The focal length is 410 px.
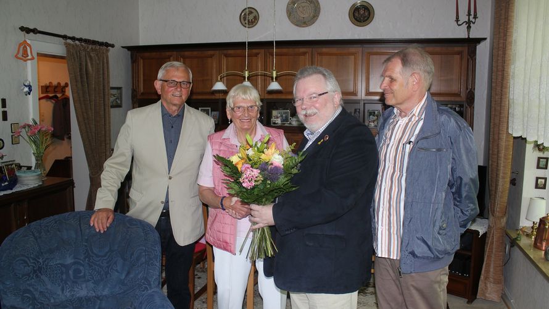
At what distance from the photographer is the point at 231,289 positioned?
2291 millimetres

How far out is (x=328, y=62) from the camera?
510 cm

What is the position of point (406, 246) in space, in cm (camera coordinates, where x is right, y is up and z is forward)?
(59, -41, 185)

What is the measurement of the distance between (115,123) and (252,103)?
413 cm

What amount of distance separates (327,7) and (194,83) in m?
2.08

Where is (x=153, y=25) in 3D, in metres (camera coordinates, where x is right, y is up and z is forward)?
(-1.85, 1.97, 6.30)

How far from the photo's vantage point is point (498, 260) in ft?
11.3

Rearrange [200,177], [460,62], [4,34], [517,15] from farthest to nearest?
[460,62] → [4,34] → [517,15] → [200,177]

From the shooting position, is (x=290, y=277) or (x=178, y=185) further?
(x=178, y=185)

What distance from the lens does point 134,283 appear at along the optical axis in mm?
2016

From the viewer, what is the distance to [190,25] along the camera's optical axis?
20.2 feet

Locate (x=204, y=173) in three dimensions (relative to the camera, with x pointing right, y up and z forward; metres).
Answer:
(-0.39, -0.11, 2.33)

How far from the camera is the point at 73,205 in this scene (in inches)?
160

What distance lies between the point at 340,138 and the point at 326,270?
21.2 inches

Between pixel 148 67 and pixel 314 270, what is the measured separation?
4812 millimetres

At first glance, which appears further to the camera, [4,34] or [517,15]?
[4,34]

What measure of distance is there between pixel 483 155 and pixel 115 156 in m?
4.54

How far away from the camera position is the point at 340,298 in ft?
5.68

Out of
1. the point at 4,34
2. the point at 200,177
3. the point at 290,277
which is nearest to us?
the point at 290,277

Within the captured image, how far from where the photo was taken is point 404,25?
542cm

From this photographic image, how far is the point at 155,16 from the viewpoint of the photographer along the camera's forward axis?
6.27 m

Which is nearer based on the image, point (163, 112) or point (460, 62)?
point (163, 112)

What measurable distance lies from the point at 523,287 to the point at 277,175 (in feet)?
8.21
